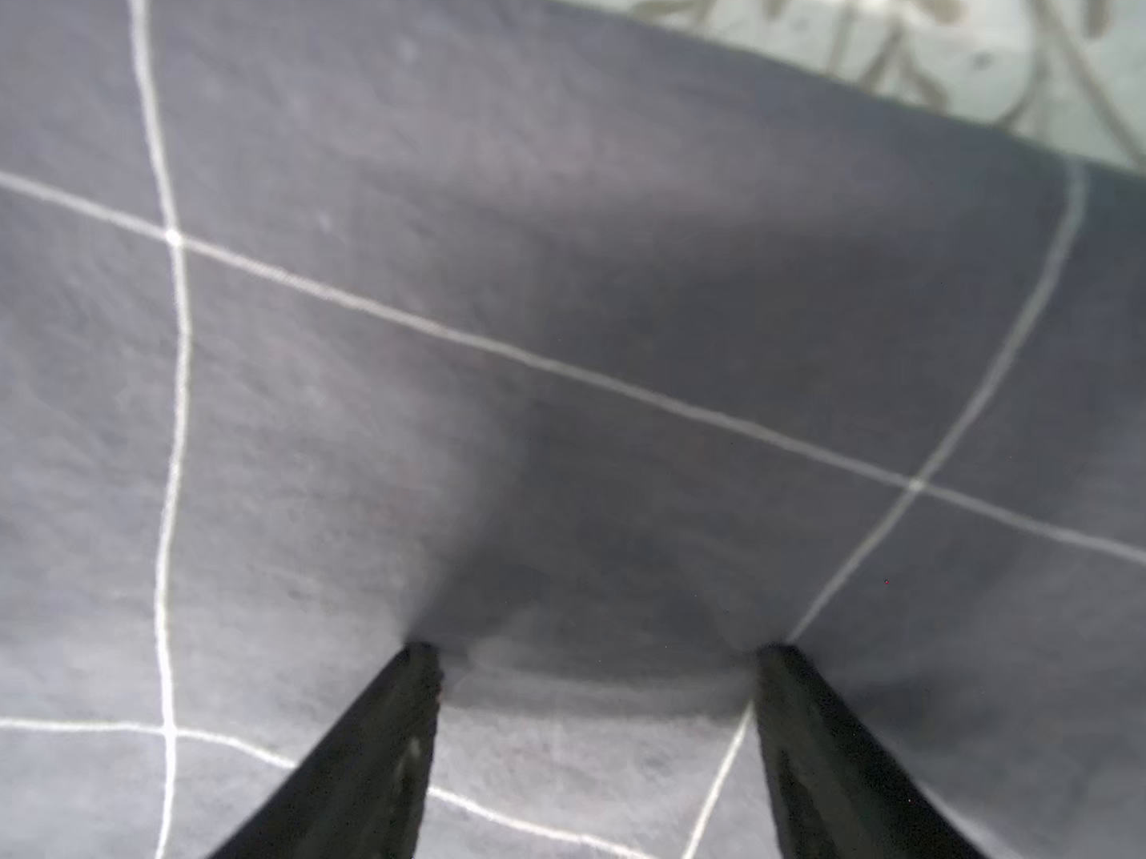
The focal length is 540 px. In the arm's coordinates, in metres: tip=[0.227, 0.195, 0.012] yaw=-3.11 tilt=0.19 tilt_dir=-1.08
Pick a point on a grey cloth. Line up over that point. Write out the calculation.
Grey cloth: at (635, 320)
Going straight down, the gripper lands at: (614, 680)
Gap right in the picture ≈ 0.003 m
Gap up in the picture ≈ 0.061 m
Picture right, in the arm's axes = (cos(yaw), sin(yaw)) = (cos(-3.11), sin(-3.11)) = (-1.000, -0.032)
Picture up, in the arm's axes = (-sin(yaw), cos(yaw)) = (0.032, -1.000)
Move = gap right × picture right + gap up × picture up = 0.003 × (-1.000, -0.032) + 0.061 × (0.032, -1.000) = (-0.001, -0.061) m
Target = tip + move = (0.227, 0.195) + (-0.001, -0.061) = (0.226, 0.134) m
Distance to move = √((-0.001)² + (-0.061)²) = 0.061 m
Lined up before the move (within 0.02 m)? 0.061 ≥ 0.02, so no
